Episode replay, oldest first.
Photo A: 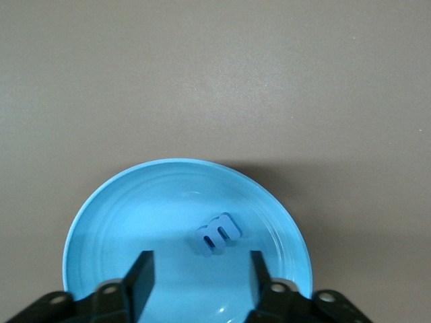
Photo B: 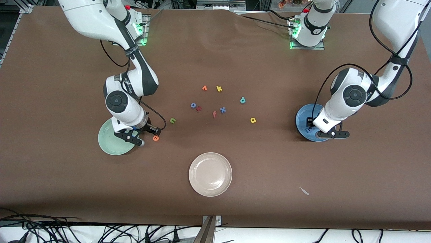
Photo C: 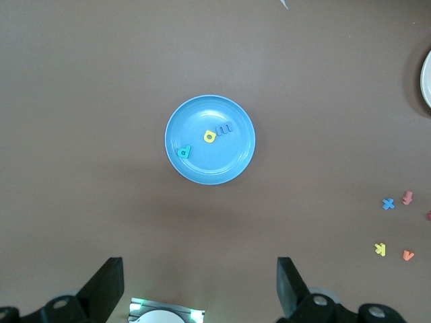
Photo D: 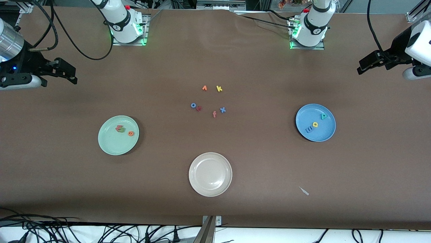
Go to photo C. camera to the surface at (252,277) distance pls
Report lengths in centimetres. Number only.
66.7
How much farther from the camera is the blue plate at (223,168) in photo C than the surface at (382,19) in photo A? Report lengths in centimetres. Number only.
40.4
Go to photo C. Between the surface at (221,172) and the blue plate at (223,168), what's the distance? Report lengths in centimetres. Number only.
1.0
